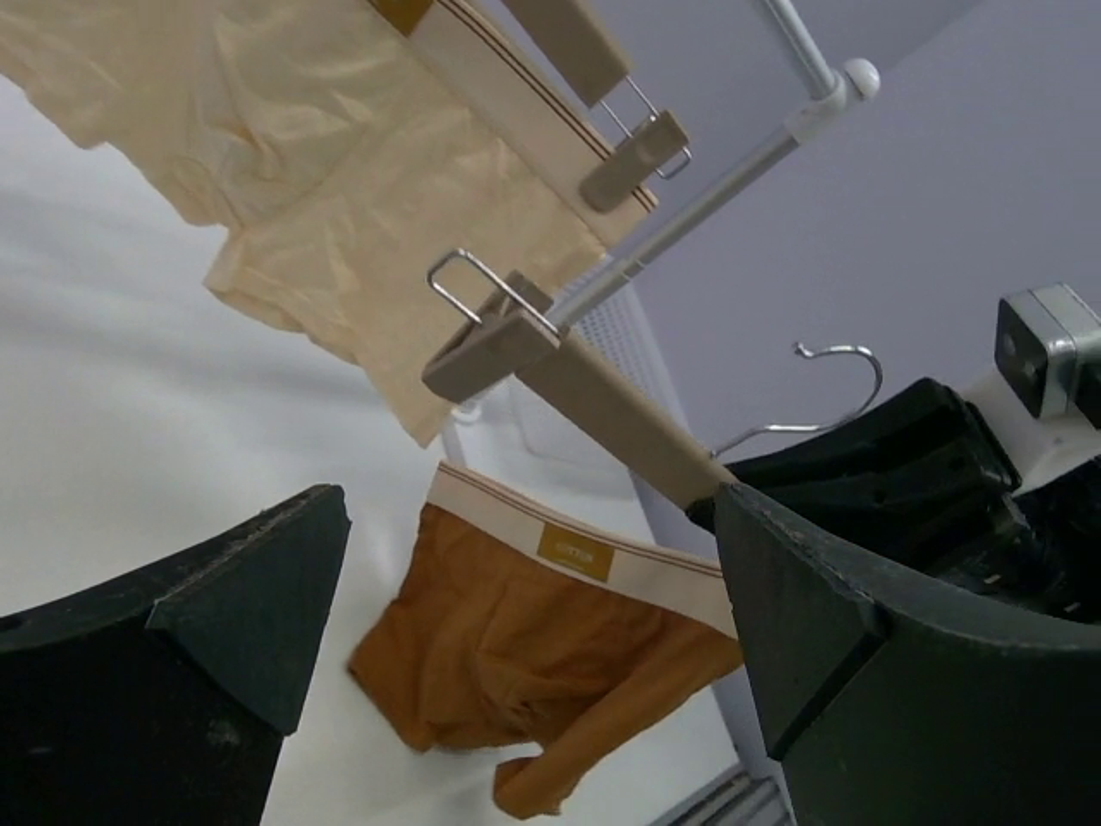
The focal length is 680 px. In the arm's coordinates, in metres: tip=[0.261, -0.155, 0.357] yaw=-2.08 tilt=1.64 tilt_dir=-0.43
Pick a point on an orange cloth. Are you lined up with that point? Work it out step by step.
Orange cloth: pixel (499, 649)
Spot straight below the gripper: (8, 814)
Error right in the picture ≈ 0.205 m
Error up in the picture ≈ 0.118 m
Picture right, in the arm's axes = (cos(yaw), sin(yaw)) = (cos(-2.08), sin(-2.08)) = (-0.487, -0.873)
Picture up, in the arm's axes = (-sin(yaw), cos(yaw)) = (0.873, -0.487)
Move = error right * picture right + error up * picture up = 0.205 * (-0.487, -0.873) + 0.118 * (0.873, -0.487) = (0.003, -0.236) m
Target = tip + move = (0.261, -0.155) + (0.003, -0.236) = (0.264, -0.391) m
Distance to move = sqrt(0.003^2 + (-0.236)^2) = 0.236 m
Lined up (within 0.02 m)? 0.236 >= 0.02, so no
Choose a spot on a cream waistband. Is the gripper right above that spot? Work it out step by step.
Cream waistband: pixel (682, 584)
Spot straight below the gripper: (8, 814)
Error right in the picture ≈ 0.210 m
Error up in the picture ≈ 0.109 m
Picture right, in the arm's axes = (cos(yaw), sin(yaw)) = (cos(-2.08), sin(-2.08)) = (-0.487, -0.873)
Picture up, in the arm's axes = (-sin(yaw), cos(yaw)) = (0.873, -0.487)
Move = error right * picture right + error up * picture up = 0.210 * (-0.487, -0.873) + 0.109 * (0.873, -0.487) = (-0.007, -0.236) m
Target = tip + move = (0.261, -0.155) + (-0.007, -0.236) = (0.254, -0.391) m
Distance to move = sqrt((-0.007)^2 + (-0.236)^2) = 0.236 m
Lined up (within 0.02 m)? 0.236 >= 0.02, so no
